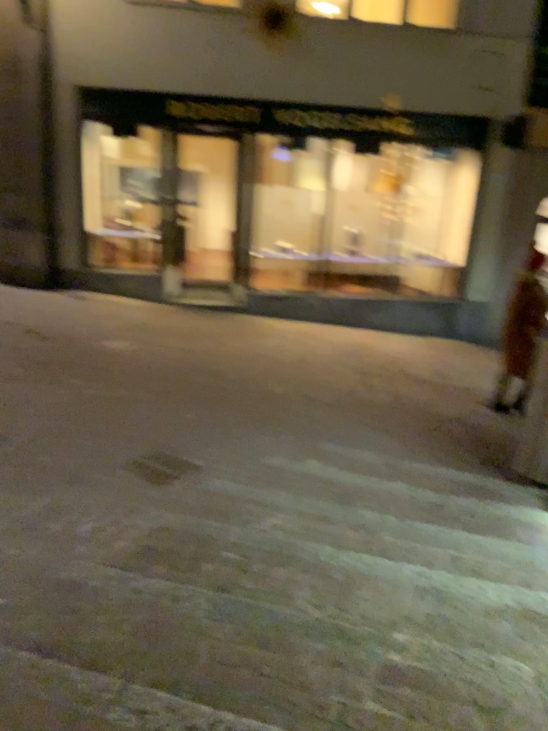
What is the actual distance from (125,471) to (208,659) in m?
1.83

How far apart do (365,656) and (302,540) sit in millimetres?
957

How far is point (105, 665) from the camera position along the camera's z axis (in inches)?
77.1

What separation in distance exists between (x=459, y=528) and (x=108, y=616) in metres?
2.08

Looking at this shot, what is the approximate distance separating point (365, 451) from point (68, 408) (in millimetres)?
2283

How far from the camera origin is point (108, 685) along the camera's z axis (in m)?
1.86

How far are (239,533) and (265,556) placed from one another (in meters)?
0.26

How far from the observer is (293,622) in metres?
2.30

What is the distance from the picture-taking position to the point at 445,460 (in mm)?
4918

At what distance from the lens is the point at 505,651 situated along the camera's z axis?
2230mm

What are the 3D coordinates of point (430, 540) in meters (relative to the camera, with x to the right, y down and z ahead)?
(0.84, 0.96, 3.25)

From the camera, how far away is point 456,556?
3.06 metres

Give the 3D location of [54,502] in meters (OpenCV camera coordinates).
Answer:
(-1.13, 0.75, 3.17)

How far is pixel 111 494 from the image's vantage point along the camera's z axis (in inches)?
132

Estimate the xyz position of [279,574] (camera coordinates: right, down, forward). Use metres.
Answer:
(0.03, 0.94, 2.67)

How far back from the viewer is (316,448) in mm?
4707

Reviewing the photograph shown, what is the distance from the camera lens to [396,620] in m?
2.38
